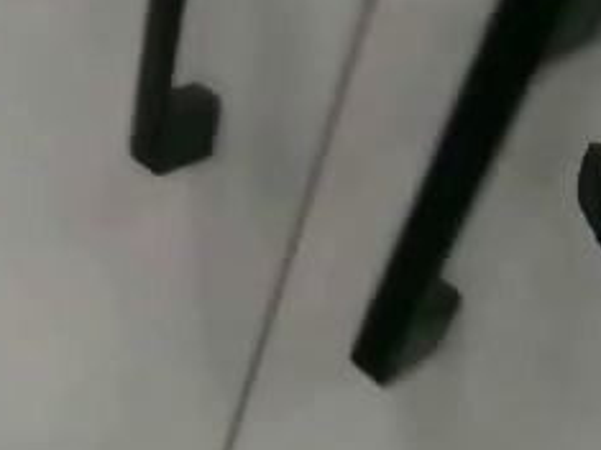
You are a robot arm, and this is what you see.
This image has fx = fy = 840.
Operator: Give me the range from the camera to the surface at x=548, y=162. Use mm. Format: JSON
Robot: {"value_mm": 179}
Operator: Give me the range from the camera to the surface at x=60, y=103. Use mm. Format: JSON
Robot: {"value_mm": 279}
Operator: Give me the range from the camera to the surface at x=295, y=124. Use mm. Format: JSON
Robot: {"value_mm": 219}
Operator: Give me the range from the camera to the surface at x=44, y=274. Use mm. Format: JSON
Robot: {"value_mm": 331}
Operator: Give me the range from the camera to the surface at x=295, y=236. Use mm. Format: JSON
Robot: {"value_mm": 237}
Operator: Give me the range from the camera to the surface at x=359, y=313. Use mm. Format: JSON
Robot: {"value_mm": 233}
